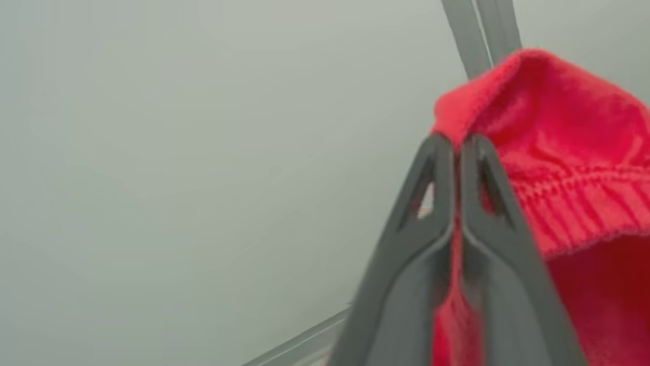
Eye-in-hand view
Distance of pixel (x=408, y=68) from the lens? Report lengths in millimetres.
545 millimetres.

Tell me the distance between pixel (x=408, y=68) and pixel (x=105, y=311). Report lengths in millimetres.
444 millimetres.

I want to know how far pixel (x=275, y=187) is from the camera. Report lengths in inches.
24.0 inches.

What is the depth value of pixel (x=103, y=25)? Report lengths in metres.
0.477 metres.

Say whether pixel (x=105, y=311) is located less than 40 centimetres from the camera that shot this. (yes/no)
No.

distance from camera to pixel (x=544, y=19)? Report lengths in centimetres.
53.6 centimetres.

